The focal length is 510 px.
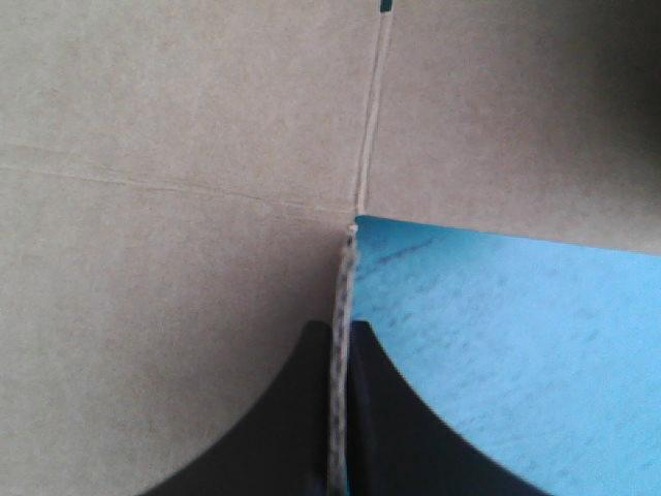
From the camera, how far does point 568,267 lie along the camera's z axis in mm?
228

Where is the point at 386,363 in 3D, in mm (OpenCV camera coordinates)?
(11, 27, 97)

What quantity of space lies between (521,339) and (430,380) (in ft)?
0.144

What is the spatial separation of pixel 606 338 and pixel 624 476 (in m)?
0.061

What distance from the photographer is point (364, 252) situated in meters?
0.219

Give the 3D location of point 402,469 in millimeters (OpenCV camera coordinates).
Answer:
(9, 31, 65)

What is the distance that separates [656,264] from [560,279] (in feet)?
0.150

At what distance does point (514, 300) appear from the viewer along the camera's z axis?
22.6 cm

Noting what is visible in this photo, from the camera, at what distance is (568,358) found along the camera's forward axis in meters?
0.226

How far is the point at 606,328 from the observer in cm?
22.9

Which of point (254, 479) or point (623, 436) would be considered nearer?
point (254, 479)

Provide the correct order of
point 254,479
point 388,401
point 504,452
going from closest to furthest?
1. point 254,479
2. point 388,401
3. point 504,452

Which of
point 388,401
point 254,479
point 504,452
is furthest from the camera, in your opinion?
point 504,452

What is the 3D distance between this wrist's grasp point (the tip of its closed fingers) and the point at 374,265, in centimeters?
10.0

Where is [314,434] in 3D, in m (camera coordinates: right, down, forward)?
(-0.002, 0.031, 0.076)

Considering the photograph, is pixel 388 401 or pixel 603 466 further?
pixel 603 466

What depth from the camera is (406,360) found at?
223 mm

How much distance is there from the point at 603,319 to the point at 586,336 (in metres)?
0.011

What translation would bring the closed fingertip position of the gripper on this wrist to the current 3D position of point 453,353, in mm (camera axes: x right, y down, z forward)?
(53, 25, 102)

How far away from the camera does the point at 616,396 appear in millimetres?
228

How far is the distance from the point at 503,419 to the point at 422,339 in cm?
4.9

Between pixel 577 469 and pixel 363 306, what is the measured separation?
0.386 feet

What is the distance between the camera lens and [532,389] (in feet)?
0.737

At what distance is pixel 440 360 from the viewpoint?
224 millimetres

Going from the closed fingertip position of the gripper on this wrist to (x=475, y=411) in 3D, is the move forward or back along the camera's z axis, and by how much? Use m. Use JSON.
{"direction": "forward", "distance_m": 0.102}
